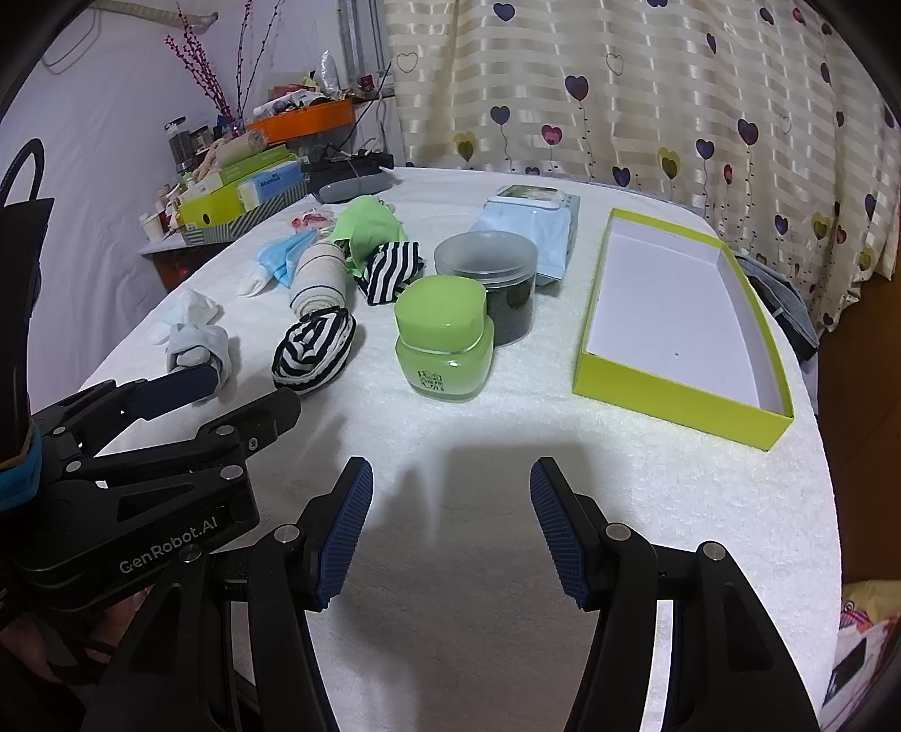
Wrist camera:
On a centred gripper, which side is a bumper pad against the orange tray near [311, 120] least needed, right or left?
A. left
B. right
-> B.
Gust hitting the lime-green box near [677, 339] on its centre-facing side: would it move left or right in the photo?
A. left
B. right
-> B.
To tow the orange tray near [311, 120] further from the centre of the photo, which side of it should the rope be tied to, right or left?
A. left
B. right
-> A.
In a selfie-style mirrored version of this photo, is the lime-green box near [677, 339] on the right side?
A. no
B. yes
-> A.
